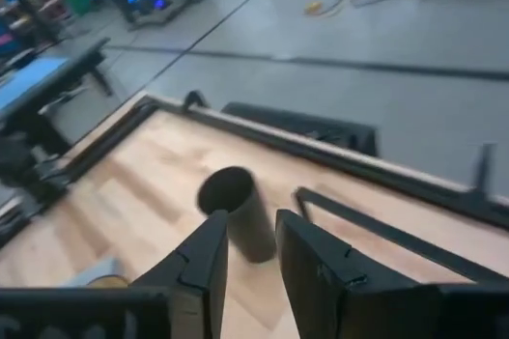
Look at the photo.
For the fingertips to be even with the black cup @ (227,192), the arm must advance 286 millimeters.
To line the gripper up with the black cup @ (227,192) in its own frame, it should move 2 millimeters left and 125 millimeters down.
